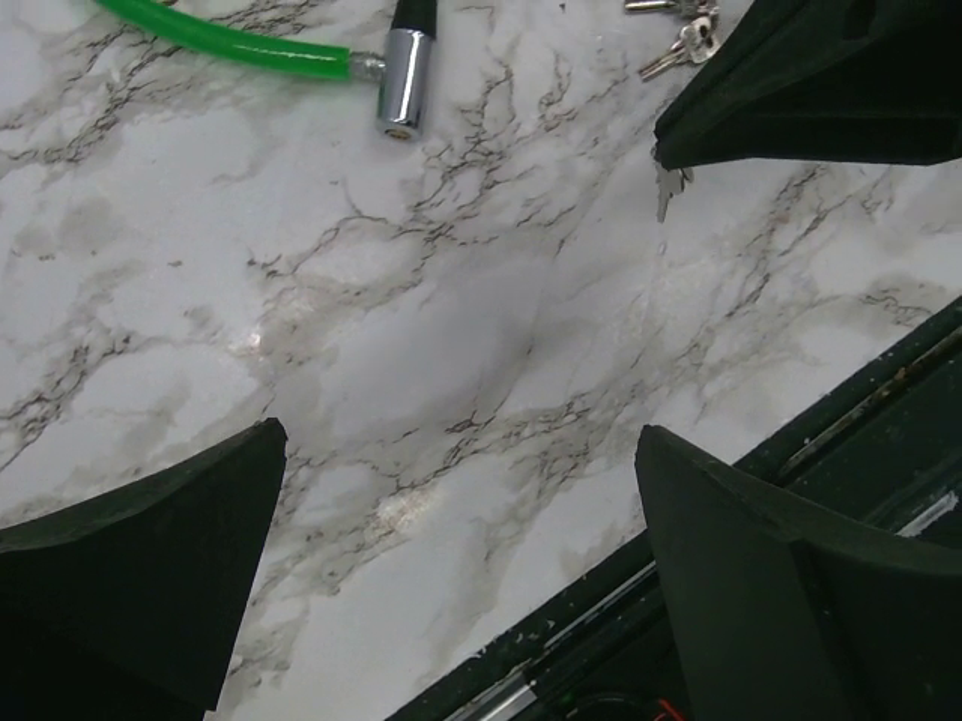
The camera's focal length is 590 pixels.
the short silver ferrule located at <402, 101> grip opening:
1.9 cm
depth of the short silver ferrule located at <402, 101>:
24.5 cm
distance from camera to the key located at <696, 45>:
27.6 cm
the key located at <696, 45> → the short silver ferrule located at <402, 101> length:
14.4 cm
